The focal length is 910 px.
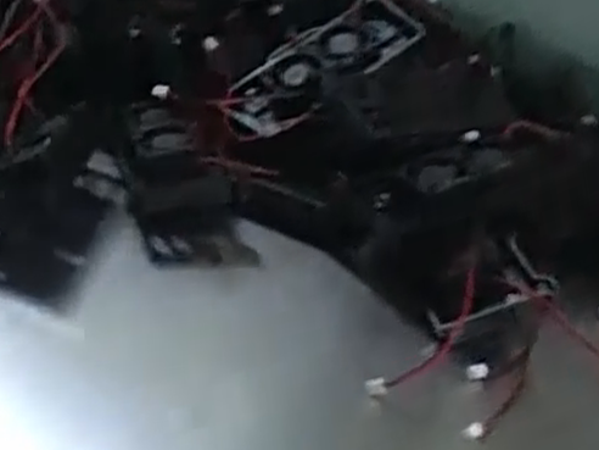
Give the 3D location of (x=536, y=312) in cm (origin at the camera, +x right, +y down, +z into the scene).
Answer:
(13.2, 4.9, 51.3)

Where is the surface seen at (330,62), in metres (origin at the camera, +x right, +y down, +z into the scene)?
(0.021, -0.110, 0.616)

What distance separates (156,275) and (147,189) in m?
0.05

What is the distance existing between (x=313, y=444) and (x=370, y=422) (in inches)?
1.60

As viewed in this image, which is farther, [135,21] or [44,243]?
[135,21]

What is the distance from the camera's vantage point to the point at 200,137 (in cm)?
60.0

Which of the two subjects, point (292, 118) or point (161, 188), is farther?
point (292, 118)

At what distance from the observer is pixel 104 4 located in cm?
65.3

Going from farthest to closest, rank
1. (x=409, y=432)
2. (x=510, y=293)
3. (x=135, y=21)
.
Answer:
(x=135, y=21) > (x=409, y=432) > (x=510, y=293)

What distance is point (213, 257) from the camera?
569 mm

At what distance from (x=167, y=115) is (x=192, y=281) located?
0.376 ft

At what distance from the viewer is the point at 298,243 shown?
58.0cm

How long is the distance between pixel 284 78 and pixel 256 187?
92 mm

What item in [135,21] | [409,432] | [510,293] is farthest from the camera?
[135,21]

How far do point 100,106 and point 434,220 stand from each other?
0.24 metres

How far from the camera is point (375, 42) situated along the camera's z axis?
636mm

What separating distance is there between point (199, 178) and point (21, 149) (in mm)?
115

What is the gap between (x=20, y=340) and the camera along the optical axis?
530 millimetres

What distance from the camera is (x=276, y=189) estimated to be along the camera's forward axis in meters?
0.58

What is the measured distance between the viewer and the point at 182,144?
1.929 feet

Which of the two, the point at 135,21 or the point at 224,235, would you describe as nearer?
the point at 224,235

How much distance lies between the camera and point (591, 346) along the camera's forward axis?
54.9cm

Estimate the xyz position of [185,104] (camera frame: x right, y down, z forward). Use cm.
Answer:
(-7.6, -8.1, 60.8)
